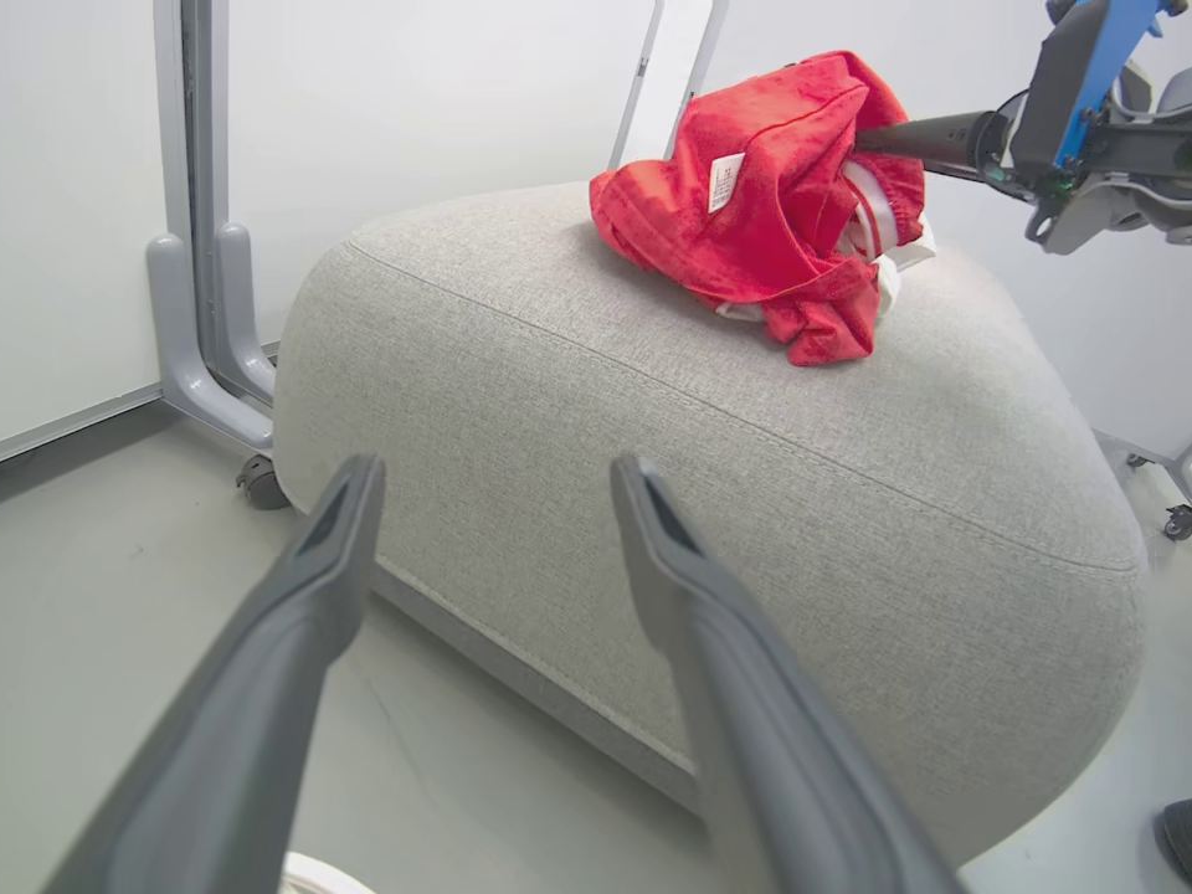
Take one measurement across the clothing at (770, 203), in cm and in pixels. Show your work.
Physical size ≈ 16.3 cm
Edge pixels: (707, 304), (861, 60)
Size in pixels = √((861 - 707)² + (304 - 60)²) = 289 px
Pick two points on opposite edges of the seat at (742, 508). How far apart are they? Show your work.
Physical size ≈ 53.1 cm
Edge pixels: (275, 399), (1145, 603)
Size in pixels = √((1145 - 275)² + (603 - 399)²) = 894 px
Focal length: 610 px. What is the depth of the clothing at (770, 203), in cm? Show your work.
Depth = focal length × physical size / size in pixels = 610 × 16.3 / 289 = 34.4 cm
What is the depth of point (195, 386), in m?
0.676
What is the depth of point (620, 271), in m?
0.396
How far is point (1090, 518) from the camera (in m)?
0.286
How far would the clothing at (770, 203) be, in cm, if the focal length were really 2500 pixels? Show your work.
Depth = focal length × physical size / size in pixels = 2500 × 16.3 / 289 = 141.0 cm
